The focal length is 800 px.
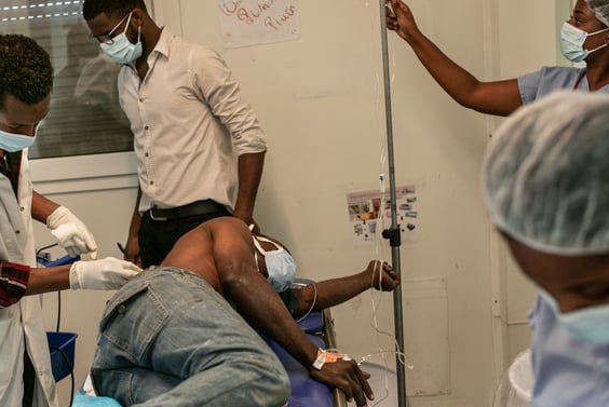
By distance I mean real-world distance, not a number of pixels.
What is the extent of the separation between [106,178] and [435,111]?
130 cm

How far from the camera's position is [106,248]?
3142 mm

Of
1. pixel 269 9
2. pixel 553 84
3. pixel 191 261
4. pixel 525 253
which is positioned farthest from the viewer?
pixel 269 9

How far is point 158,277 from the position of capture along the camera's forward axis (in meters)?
1.88

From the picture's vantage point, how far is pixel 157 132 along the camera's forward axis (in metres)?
2.85

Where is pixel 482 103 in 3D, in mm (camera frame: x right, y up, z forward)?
(591, 334, 2776)

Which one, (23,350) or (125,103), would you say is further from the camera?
(125,103)

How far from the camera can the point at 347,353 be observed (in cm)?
327

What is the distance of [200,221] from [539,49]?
4.60 feet

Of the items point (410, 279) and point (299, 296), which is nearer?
point (299, 296)

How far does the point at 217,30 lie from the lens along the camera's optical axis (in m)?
3.08

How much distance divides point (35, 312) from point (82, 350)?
1.05m

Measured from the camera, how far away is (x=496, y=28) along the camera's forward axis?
3.10 meters

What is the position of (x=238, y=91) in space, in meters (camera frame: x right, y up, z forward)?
(-0.24, 0.40, 2.91)

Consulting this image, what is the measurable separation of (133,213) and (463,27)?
57.0 inches

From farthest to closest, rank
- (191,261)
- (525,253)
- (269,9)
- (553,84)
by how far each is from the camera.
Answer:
(269,9)
(553,84)
(191,261)
(525,253)

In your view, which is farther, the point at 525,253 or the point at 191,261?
the point at 191,261

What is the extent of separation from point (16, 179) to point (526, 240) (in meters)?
1.67

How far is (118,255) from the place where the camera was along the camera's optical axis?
125 inches

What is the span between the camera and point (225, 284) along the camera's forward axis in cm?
216

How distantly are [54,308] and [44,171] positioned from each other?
563 millimetres

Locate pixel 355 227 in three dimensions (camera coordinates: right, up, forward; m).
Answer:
(0.20, -0.10, 3.22)

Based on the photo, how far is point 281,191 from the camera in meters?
3.18
